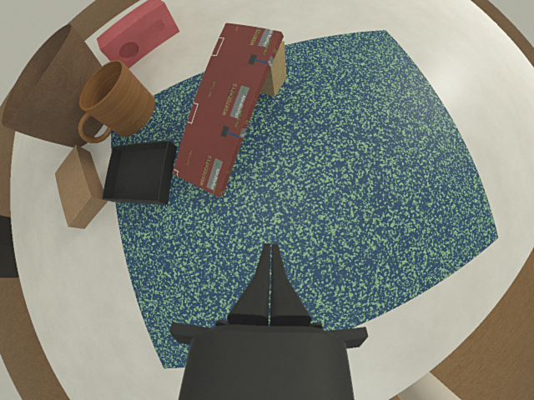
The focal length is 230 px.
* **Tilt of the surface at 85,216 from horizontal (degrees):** 90
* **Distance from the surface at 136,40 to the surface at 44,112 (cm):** 22
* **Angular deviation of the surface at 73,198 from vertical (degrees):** 90
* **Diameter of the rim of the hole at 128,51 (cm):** 4
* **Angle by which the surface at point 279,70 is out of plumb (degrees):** 0
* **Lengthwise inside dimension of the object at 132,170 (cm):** 10
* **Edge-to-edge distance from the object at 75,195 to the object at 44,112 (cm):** 2
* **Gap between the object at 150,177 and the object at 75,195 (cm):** 1
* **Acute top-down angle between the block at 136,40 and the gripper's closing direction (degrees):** 38
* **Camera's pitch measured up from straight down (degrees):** 12
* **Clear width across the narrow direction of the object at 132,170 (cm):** 8
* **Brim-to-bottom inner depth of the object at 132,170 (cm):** 2
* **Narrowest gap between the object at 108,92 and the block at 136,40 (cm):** 9
